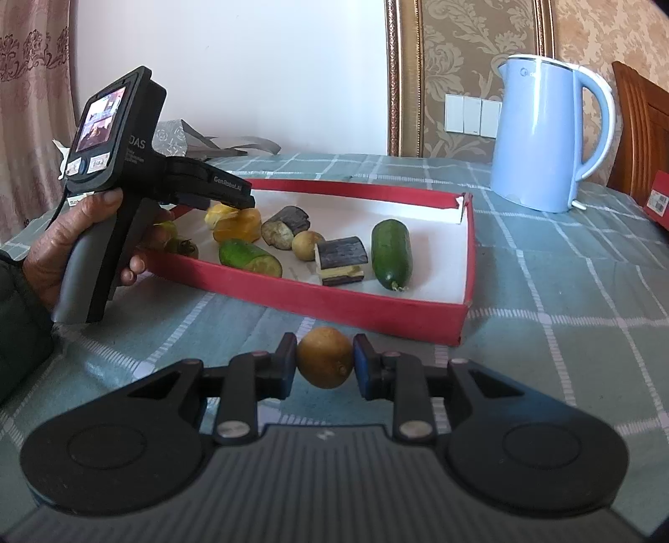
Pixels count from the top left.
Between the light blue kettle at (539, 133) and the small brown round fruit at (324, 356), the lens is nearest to the small brown round fruit.
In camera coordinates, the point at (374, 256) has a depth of 236mm.
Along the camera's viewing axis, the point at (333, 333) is 132mm out.
